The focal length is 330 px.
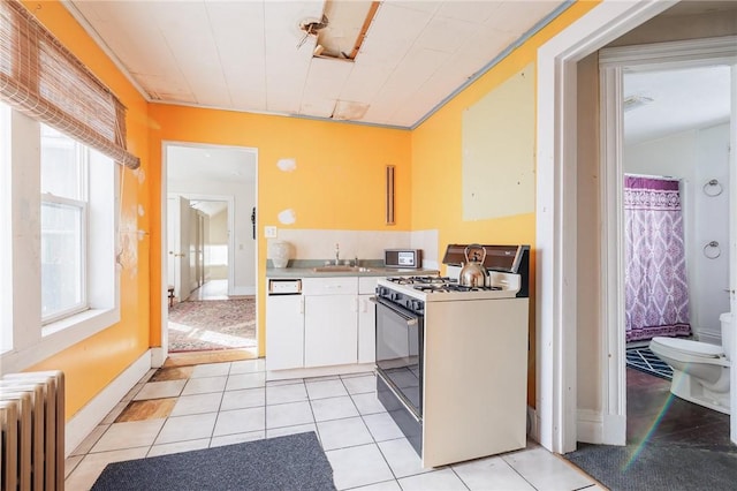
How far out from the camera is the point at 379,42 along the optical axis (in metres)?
2.06

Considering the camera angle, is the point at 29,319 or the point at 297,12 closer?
the point at 29,319

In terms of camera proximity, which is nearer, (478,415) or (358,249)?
(478,415)

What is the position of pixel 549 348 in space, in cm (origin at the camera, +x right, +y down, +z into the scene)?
(98, 56, 177)

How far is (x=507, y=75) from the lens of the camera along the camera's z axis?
7.06 feet

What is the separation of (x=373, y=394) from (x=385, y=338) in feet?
2.03

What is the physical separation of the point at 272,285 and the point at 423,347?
150 centimetres

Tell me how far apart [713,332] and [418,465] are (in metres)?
3.94

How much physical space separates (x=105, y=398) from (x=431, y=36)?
10.1ft

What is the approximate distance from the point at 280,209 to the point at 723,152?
469cm

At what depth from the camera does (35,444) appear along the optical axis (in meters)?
1.14

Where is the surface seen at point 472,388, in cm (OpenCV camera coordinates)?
(54, 74, 169)

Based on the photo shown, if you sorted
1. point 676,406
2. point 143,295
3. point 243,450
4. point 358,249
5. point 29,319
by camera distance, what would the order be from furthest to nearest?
point 358,249 > point 143,295 > point 676,406 > point 243,450 > point 29,319

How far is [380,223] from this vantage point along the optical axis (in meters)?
3.54

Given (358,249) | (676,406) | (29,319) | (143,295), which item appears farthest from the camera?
(358,249)

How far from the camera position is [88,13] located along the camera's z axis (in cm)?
180

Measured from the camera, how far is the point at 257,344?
3.19 meters

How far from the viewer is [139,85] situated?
2.65 metres

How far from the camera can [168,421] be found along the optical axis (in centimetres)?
207

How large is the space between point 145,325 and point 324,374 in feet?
5.34

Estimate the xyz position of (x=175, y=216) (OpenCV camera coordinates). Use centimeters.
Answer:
(-360, -55, 611)

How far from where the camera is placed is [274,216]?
3207mm
